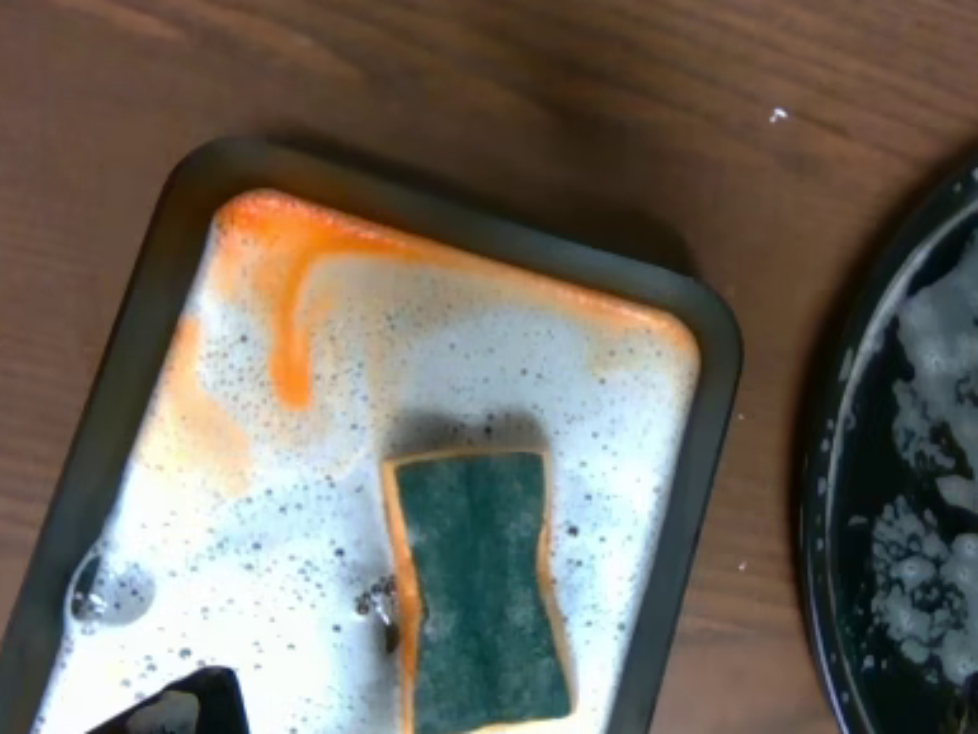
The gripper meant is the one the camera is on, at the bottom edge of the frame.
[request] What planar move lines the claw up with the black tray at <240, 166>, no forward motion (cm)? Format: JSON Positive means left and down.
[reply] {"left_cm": 11.6, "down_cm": -3.0}
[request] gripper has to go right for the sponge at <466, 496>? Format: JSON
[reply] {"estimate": false}
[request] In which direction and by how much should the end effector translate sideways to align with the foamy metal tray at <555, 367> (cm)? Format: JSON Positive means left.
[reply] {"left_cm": 1.5}
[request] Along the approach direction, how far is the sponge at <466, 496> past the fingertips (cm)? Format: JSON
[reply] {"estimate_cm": 15.2}
